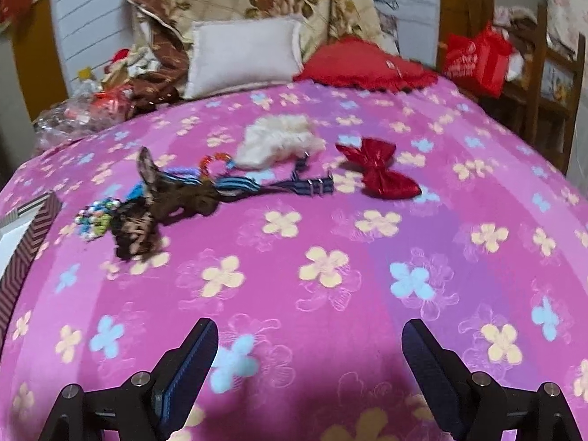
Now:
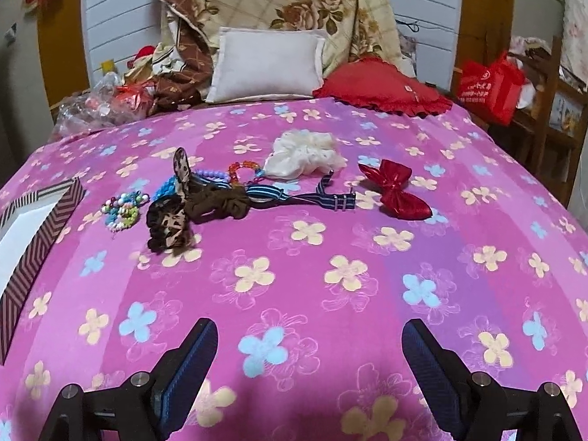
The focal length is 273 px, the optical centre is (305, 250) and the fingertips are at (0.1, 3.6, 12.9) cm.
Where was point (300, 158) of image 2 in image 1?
[272, 144]
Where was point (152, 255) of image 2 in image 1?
[121, 263]
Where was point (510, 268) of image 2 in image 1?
[512, 247]
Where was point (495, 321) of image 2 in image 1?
[499, 310]
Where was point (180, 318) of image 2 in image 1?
[147, 330]
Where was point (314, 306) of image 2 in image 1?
[288, 308]
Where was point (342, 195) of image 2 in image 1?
[317, 179]
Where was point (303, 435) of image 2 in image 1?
out of view
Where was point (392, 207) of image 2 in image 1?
[375, 187]
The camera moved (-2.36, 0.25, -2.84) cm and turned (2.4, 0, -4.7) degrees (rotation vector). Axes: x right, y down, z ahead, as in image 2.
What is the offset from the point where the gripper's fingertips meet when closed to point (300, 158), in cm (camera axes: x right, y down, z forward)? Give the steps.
Same point in image 1: (272, 144)
Lens distortion: too large to triangulate
Estimated depth ≈ 34.4 cm
Right of the camera ≈ -0.6 cm
Down from the camera ≈ -12.0 cm
From the fingertips = (right, down, depth) − fingertips = (-0.6, -12.0, 34.4) − (0.1, 3.6, 12.9) = (-0.7, -15.6, 21.5) cm
Between the fingers? no
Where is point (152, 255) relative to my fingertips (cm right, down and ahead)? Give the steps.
Same point in image 1: (121, 263)
Lens distortion: too large to triangulate
Estimated depth ≈ 25.8 cm
Right of the camera ≈ -16.3 cm
Down from the camera ≈ 0.6 cm
From the fingertips = (right, down, depth) − fingertips = (-16.3, 0.6, 25.8) − (0.1, 3.6, 12.9) = (-16.4, -3.0, 12.9) cm
Between the fingers? no
